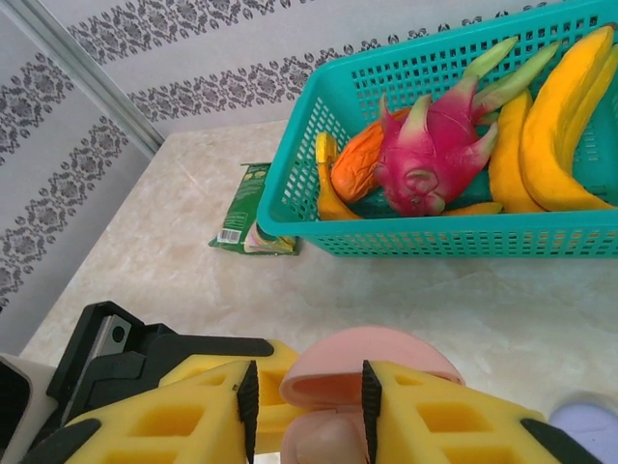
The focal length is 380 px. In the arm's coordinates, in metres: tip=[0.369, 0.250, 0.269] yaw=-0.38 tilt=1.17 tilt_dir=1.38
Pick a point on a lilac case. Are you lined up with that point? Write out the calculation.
Lilac case: pixel (584, 425)
Where the gripper would land if lowered vertically: (311, 379)
Gap right in the picture ~ 0.093 m
Gap up in the picture ~ 0.028 m (as if seen from straight overhead; perspective puts the point's pixel below the landing spot)
Picture right, in the arm's axes = (cos(yaw), sin(yaw)) = (cos(-0.38), sin(-0.38)) = (0.929, -0.371)
Picture up, in the arm's axes = (-sin(yaw), cos(yaw)) = (0.371, 0.929)
Move = gap right * picture right + gap up * picture up = 0.093 * (0.929, -0.371) + 0.028 * (0.371, 0.929) = (0.097, -0.008) m
Target = tip + move = (0.369, 0.250) + (0.097, -0.008) = (0.466, 0.242) m
Length of the move = sqrt(0.097**2 + (-0.008)**2) = 0.097 m
Lined up (within 0.02 m)? 0.097 >= 0.02, so no
